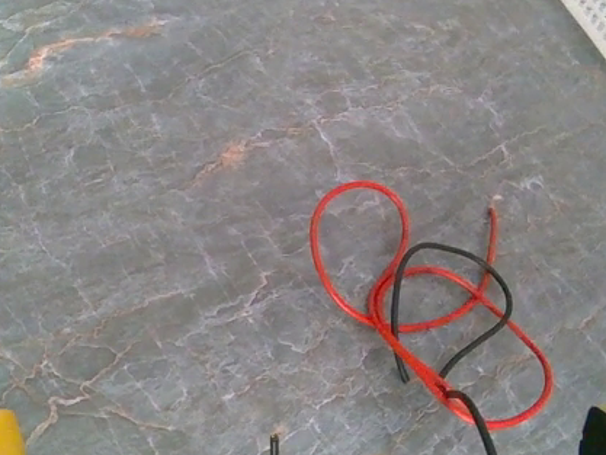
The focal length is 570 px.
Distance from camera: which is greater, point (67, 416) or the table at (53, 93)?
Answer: table at (53, 93)
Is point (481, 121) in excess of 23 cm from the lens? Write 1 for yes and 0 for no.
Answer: 1
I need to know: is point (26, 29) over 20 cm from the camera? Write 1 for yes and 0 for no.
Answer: 1
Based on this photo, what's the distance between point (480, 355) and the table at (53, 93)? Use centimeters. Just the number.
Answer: 25.6
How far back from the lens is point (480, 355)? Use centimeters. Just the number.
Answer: 29.4
